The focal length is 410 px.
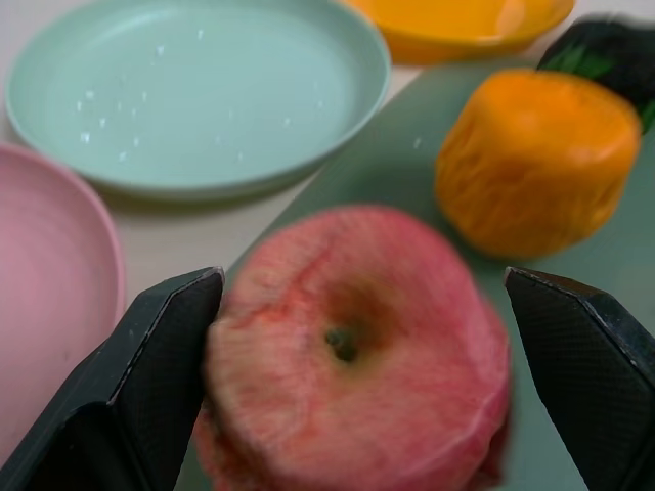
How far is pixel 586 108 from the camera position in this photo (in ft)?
0.453

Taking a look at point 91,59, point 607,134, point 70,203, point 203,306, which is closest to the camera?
point 203,306

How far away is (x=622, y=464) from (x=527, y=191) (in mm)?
94

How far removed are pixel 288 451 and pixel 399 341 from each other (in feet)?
0.101

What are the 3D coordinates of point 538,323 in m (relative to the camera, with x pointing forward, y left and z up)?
(0.085, -0.045, -0.016)

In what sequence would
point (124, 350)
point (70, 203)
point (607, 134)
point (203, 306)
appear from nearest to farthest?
point (124, 350)
point (203, 306)
point (607, 134)
point (70, 203)

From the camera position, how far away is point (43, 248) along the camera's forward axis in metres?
0.160

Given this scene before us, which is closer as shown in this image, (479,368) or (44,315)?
(479,368)

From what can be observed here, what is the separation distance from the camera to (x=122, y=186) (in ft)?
0.562

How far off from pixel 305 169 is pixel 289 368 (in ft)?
0.436

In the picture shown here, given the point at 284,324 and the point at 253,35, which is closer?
the point at 284,324

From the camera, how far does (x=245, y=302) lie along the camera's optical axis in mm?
85

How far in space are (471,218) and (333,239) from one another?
0.078 metres

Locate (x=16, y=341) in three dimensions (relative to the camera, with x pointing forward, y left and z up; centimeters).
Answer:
(14.1, 11.0, -3.3)

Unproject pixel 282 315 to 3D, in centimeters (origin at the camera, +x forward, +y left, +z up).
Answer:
(8.3, 0.9, -1.4)

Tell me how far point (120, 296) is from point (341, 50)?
0.638ft

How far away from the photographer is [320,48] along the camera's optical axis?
0.834 feet

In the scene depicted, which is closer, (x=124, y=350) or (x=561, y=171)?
(x=124, y=350)

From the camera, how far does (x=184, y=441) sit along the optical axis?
75 mm

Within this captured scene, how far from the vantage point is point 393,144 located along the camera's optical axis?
0.677ft

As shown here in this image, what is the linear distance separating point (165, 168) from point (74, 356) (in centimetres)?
9.3

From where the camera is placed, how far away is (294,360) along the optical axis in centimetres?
7.8

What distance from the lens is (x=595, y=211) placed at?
0.139 meters
